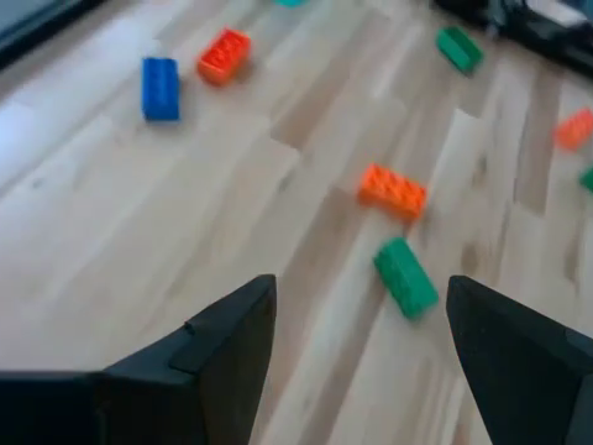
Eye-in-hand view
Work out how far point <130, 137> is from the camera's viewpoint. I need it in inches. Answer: 14.8
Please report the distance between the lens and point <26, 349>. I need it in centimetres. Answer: 28.2
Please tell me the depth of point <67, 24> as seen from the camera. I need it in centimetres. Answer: 43.0
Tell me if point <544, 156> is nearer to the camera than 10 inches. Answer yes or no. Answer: No.
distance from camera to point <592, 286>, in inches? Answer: 14.7
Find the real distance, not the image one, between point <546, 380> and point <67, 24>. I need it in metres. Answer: 0.512
